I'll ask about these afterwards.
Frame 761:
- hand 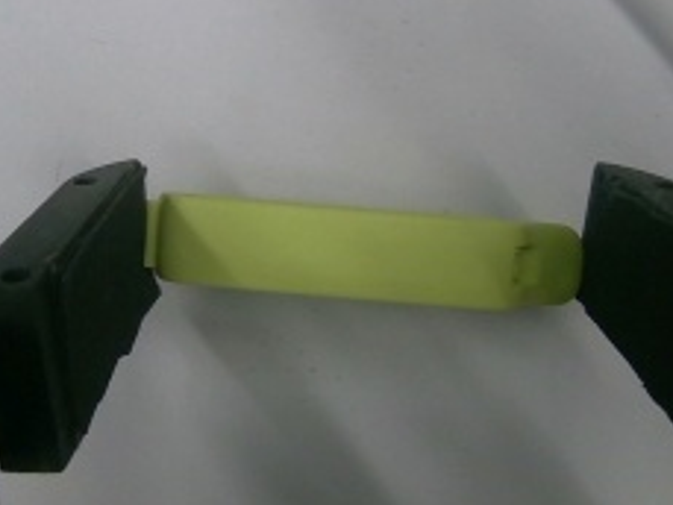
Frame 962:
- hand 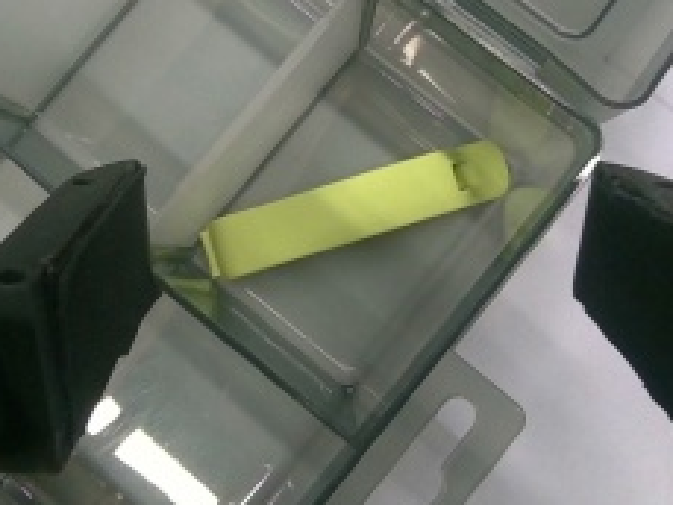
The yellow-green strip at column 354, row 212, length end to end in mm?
67 mm
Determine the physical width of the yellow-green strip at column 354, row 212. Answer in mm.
13 mm
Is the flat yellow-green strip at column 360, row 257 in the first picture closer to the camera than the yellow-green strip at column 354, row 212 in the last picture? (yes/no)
Yes
